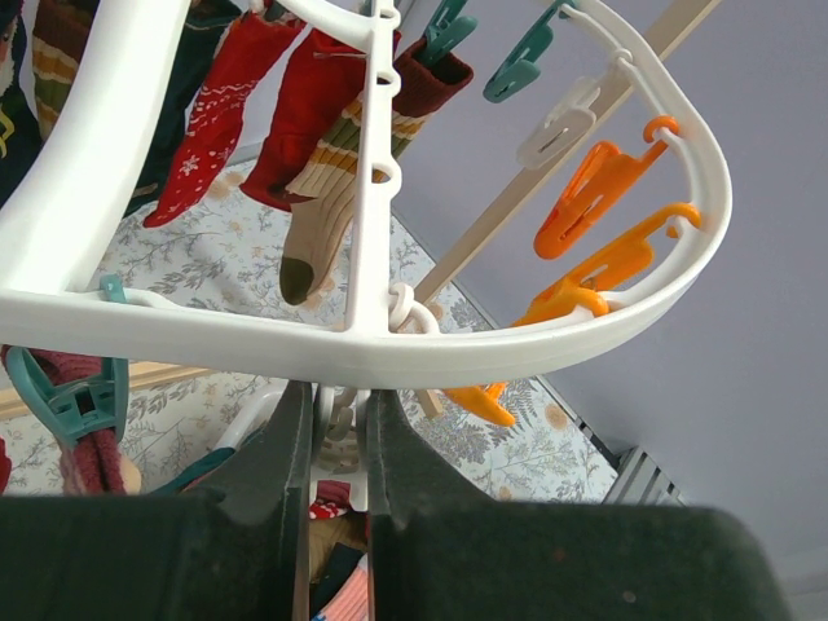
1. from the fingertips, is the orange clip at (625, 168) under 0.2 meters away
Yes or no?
Yes.
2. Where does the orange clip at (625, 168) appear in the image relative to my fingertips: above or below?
Above.
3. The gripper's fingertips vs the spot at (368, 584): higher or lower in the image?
Higher.
